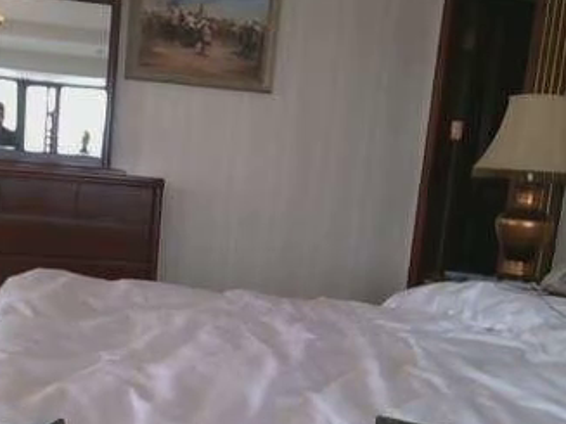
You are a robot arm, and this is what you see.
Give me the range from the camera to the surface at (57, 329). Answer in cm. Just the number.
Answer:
110.1
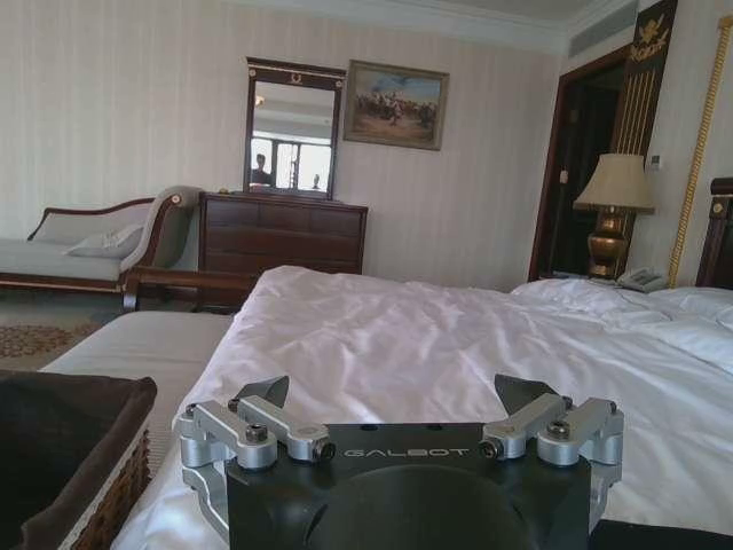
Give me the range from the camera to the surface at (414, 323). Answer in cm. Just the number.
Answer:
112.6
